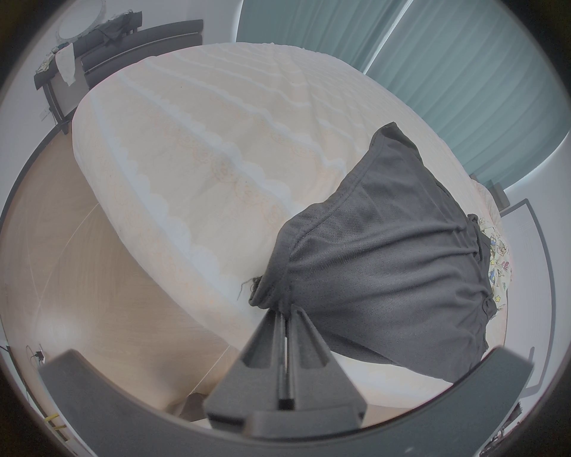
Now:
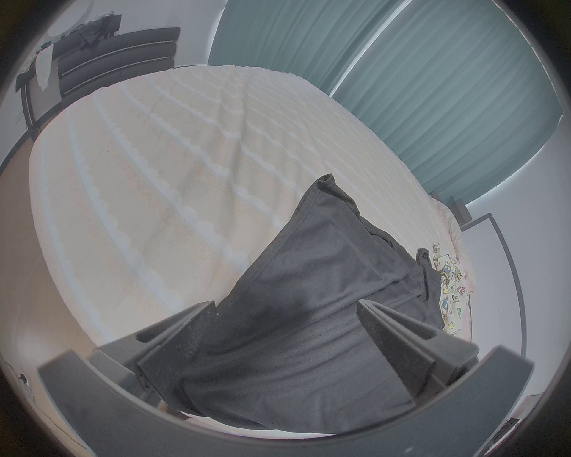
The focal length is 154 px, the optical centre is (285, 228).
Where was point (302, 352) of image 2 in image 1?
[403, 268]
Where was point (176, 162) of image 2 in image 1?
[257, 95]
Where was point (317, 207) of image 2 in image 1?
[387, 146]
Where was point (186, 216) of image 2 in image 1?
[280, 128]
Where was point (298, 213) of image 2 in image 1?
[373, 146]
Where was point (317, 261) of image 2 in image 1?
[399, 187]
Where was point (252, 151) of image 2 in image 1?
[321, 98]
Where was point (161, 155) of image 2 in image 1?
[241, 90]
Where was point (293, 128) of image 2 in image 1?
[346, 90]
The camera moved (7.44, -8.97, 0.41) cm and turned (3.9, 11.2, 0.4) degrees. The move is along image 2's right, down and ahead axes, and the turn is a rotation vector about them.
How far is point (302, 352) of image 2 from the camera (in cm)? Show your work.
In image 1: (403, 268)
Lens distortion: too large to triangulate
Depth ≈ 14.3 cm
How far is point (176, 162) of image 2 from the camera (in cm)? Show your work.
In image 1: (257, 95)
Lens distortion: too large to triangulate
Depth ≈ 17.8 cm
